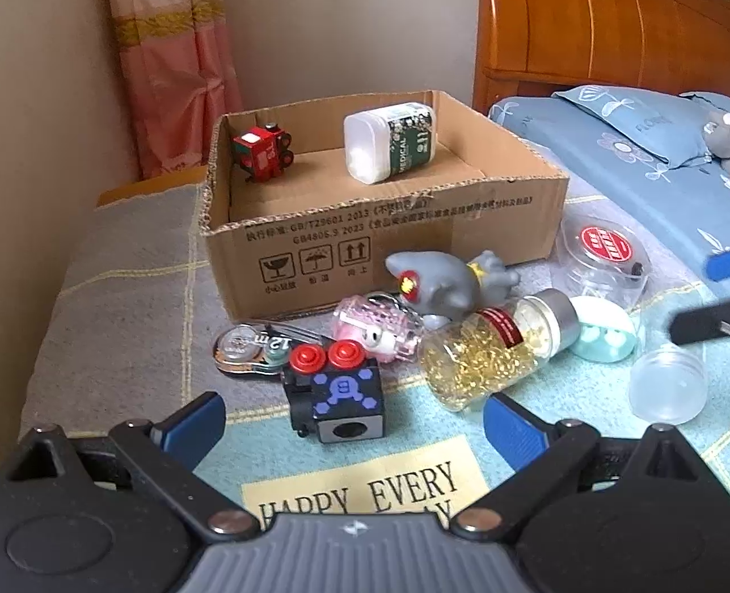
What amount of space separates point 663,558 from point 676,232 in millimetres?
734

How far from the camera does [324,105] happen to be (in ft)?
1.39

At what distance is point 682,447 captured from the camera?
74 millimetres

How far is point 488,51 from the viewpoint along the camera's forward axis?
0.97 m

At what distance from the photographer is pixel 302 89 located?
107.4cm

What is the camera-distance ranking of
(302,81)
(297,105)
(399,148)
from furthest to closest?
(302,81) → (297,105) → (399,148)

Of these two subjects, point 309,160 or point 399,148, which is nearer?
point 399,148

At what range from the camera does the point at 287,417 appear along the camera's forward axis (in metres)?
0.23

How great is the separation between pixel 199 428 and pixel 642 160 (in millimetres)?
1004

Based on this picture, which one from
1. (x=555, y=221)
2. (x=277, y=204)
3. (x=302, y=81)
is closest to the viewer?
(x=555, y=221)

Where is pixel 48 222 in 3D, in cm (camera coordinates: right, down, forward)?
(-37.1, -8.8, 38.9)

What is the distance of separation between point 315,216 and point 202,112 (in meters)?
0.68

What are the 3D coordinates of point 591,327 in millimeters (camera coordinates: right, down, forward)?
(145, 20, 243)

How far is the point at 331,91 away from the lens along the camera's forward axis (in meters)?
1.10

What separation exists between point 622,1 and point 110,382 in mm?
1571

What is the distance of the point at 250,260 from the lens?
240mm

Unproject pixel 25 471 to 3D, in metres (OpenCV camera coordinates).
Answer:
(-0.075, 0.039, 0.065)

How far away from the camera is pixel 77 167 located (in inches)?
19.15

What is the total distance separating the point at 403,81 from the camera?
113.6 centimetres

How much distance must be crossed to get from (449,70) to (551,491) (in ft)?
4.31

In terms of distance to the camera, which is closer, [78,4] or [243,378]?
[243,378]

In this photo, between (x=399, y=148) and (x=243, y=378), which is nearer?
(x=243, y=378)

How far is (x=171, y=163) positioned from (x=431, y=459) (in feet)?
2.59
